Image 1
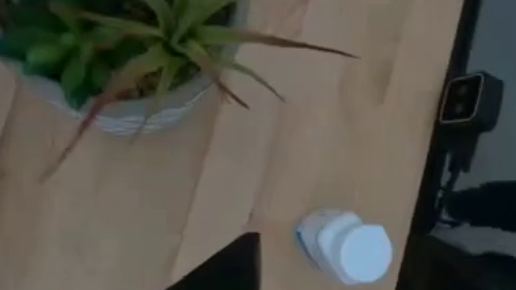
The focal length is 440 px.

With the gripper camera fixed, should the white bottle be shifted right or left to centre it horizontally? left
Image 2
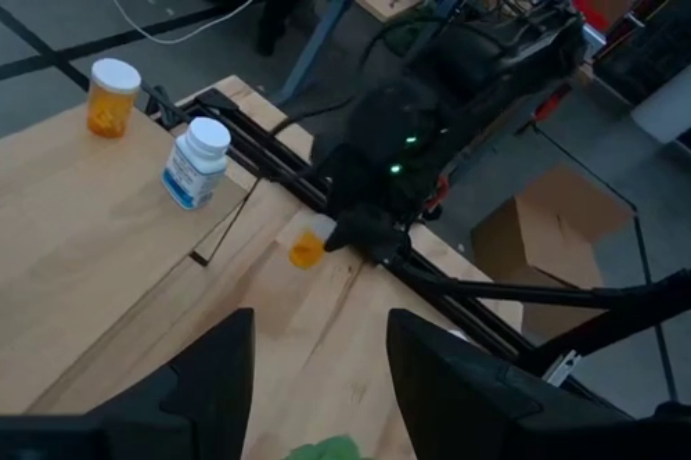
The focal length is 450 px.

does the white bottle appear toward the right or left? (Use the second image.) left
